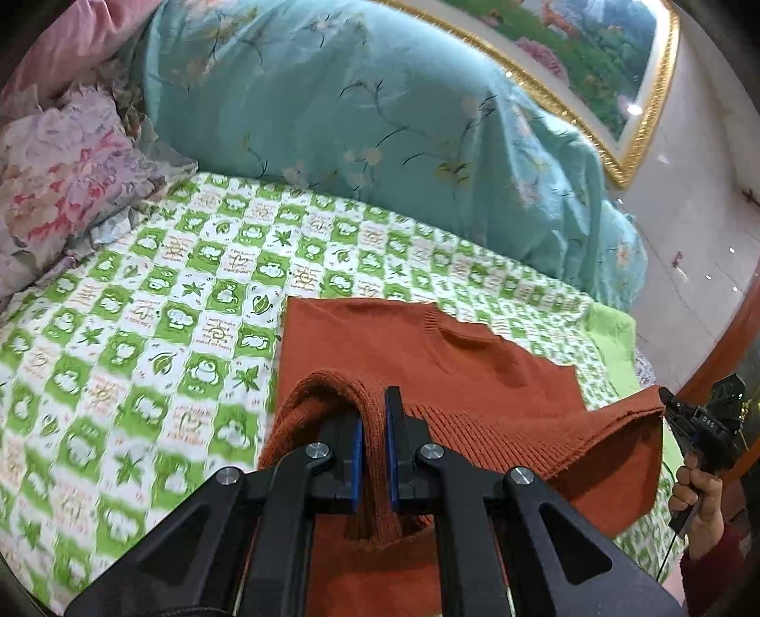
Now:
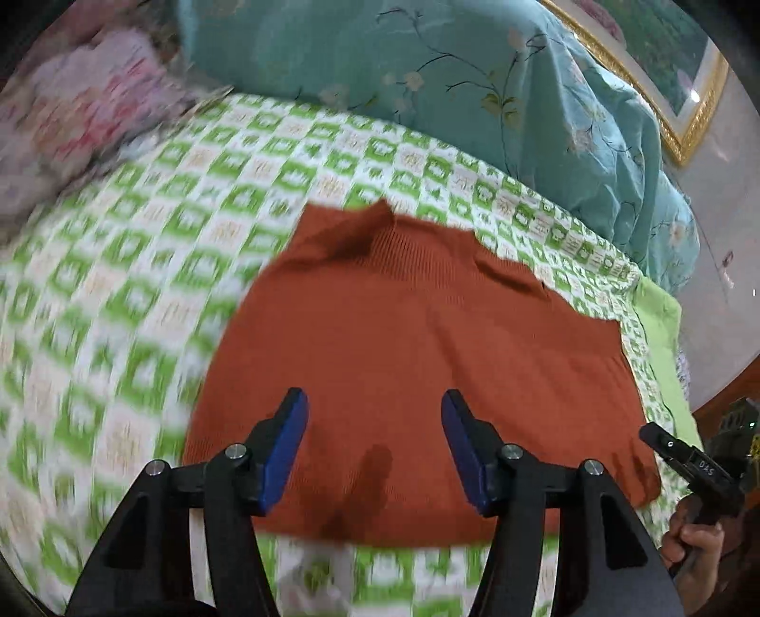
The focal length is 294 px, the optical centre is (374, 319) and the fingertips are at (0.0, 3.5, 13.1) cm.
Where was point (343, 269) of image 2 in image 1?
[333, 360]
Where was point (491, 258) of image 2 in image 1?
[453, 325]
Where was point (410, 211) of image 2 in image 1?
[378, 292]
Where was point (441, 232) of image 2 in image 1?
[408, 309]
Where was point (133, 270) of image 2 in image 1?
[135, 376]
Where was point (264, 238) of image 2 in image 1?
[253, 337]
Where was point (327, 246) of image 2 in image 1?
[313, 339]
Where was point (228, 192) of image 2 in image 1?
[210, 288]
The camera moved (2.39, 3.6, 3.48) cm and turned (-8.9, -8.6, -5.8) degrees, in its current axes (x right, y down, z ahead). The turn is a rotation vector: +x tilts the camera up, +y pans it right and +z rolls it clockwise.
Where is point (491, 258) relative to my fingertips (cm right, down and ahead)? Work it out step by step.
Match in image 1: (453, 325)
Lens distortion: too large to triangulate
Estimated depth ≈ 33.1 cm
Right of the camera ≈ 14.2 cm
Down from the camera ≈ -7.4 cm
From the fingertips = (right, down, depth) − fingertips = (14.2, -7.4, 33.1) − (0.0, 3.5, 13.1) = (14.2, -10.9, 20.0) cm
Between the fingers? no
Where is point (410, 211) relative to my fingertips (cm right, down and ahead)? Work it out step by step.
Match in image 1: (378, 292)
Lens distortion: too large to triangulate
Estimated depth ≈ 31.5 cm
Right of the camera ≈ 4.0 cm
Down from the camera ≈ -12.3 cm
From the fingertips = (right, down, depth) − fingertips = (4.0, -12.3, 31.5) − (0.0, 3.5, 13.1) = (4.0, -15.8, 18.4) cm
Between the fingers? no
